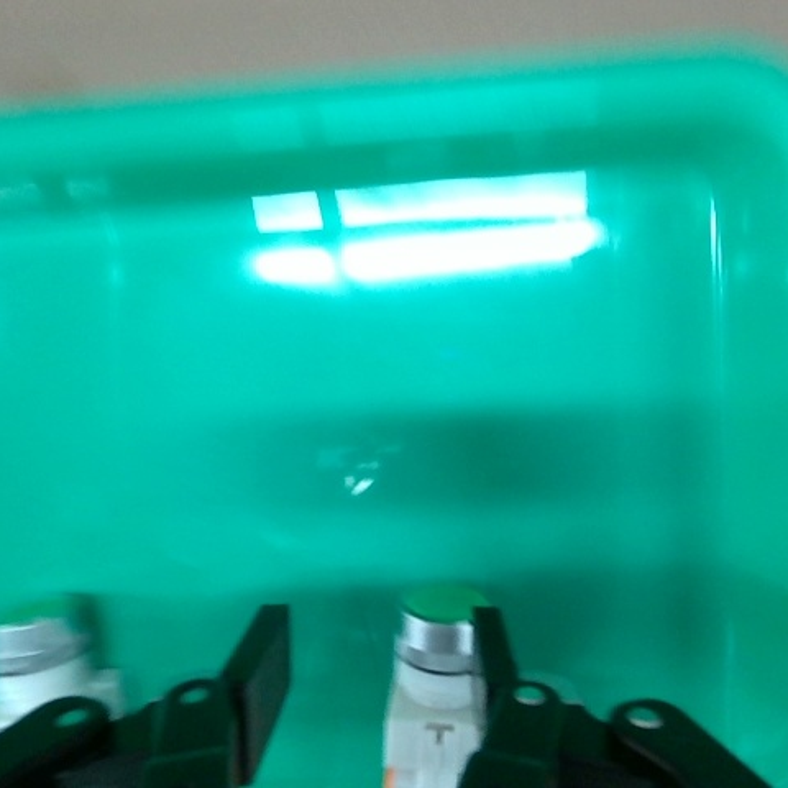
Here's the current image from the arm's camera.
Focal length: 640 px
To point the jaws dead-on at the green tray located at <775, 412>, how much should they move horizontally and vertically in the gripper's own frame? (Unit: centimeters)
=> 11.1 cm right, 5.7 cm up
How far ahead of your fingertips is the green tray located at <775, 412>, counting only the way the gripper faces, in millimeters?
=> 19 mm
